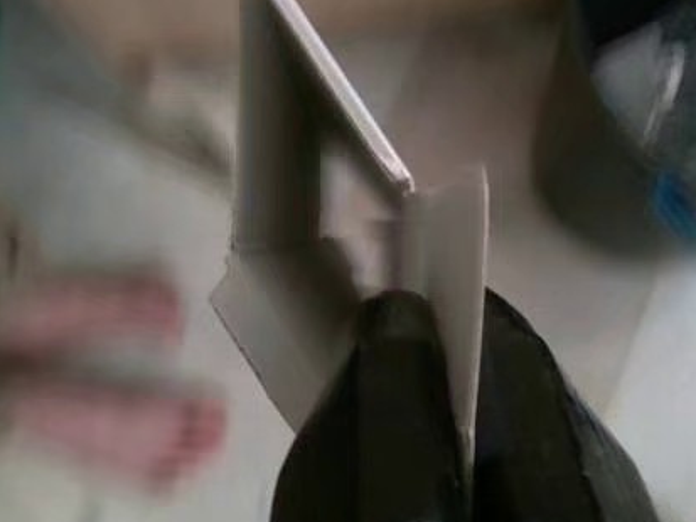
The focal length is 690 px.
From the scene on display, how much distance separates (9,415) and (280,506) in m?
0.58

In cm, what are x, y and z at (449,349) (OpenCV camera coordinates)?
(1.1, 1.0, 7.3)

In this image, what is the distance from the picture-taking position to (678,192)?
0.40 metres

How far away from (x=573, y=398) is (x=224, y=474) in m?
0.60

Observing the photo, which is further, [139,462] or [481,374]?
[139,462]

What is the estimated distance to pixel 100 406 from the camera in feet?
1.98

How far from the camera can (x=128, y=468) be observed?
601 millimetres

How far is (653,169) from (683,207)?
0.137ft

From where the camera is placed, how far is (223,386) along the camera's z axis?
0.65m

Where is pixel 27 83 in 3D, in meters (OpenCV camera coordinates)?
(-0.396, -0.220, 0.854)

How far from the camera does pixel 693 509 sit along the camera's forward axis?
1.895ft

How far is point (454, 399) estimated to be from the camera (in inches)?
2.66

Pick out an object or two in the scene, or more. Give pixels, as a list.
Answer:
- bin (594, 96)
- flattened white cardboard box (283, 165)

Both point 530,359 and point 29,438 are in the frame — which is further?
point 29,438

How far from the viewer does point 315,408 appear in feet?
0.23

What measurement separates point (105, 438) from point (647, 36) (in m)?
0.59

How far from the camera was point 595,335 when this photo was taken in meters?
0.62
